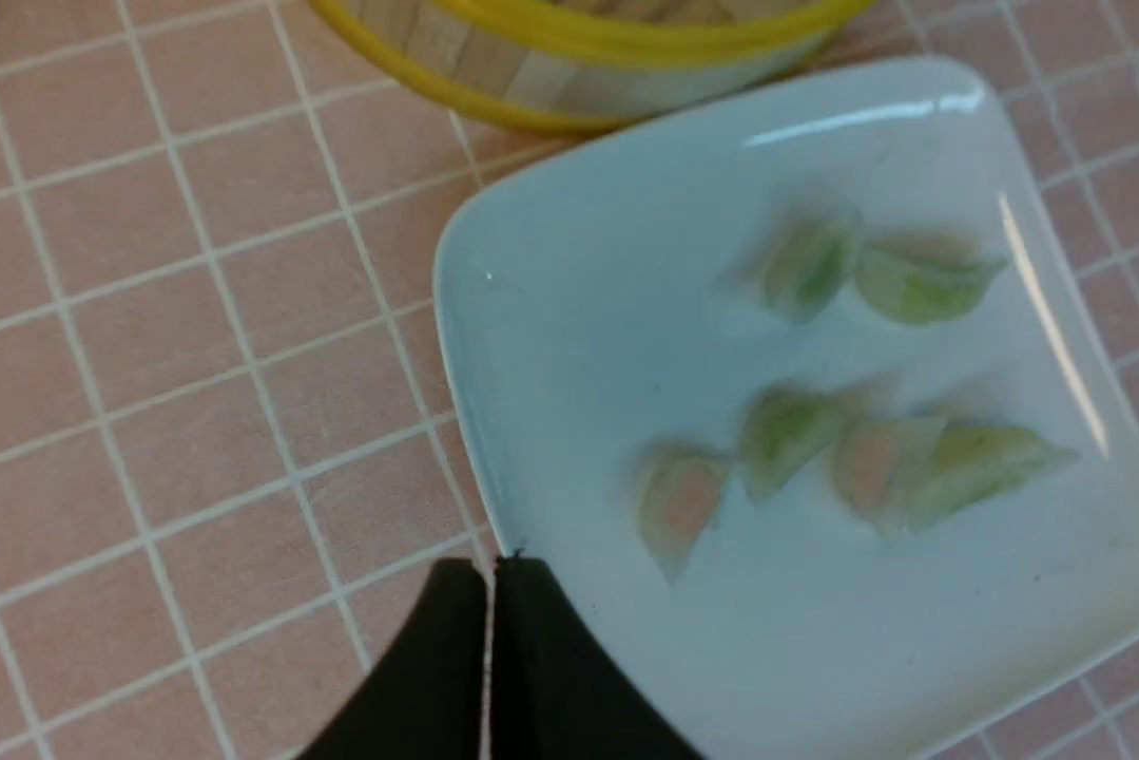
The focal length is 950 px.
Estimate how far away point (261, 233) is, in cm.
31.6
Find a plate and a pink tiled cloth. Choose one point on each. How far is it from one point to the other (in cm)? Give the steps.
Plate: at (553, 348), depth ≈ 32.1 cm
Pink tiled cloth: at (108, 421), depth ≈ 29.9 cm
Difference across the image ≈ 14.3 cm
Depth difference = 32.1 − 29.9 = 2.2 cm
Distance = √(difference across the image² + depth difference²) = √(14.3² + 2.2²) = 14.5 cm
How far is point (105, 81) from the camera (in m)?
0.31
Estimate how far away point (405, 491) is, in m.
0.31
